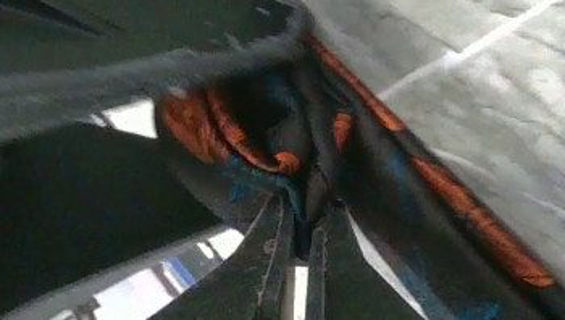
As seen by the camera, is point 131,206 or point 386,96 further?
point 131,206

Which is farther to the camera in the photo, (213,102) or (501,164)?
(213,102)

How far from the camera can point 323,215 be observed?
0.429 feet

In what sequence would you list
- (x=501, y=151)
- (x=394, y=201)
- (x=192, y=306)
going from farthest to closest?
(x=394, y=201), (x=501, y=151), (x=192, y=306)

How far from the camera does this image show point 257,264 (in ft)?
0.341

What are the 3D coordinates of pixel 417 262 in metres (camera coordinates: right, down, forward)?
(0.028, 0.021, 0.143)

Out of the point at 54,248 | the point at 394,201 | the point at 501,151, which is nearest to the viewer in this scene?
the point at 501,151

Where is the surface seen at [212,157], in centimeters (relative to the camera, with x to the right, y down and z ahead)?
(-1.4, -0.1, 14.9)

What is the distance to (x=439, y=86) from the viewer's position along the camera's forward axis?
0.122 meters

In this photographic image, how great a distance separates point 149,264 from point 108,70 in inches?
3.14

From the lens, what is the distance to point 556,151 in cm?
10.8

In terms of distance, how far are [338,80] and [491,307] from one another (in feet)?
0.178

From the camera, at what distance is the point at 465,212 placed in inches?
5.25

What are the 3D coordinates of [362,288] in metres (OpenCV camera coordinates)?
(0.011, 0.017, 0.093)

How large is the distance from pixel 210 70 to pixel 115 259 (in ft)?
0.254

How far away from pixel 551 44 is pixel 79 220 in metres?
0.135

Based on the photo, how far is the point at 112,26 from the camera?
0.128 meters

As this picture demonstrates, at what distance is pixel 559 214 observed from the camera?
4.56 inches

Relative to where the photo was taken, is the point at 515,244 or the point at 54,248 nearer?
the point at 515,244

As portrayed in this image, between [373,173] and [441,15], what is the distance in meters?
0.043

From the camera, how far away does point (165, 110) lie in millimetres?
152

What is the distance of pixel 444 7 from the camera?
0.110 meters

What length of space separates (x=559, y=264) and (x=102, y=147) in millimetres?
129
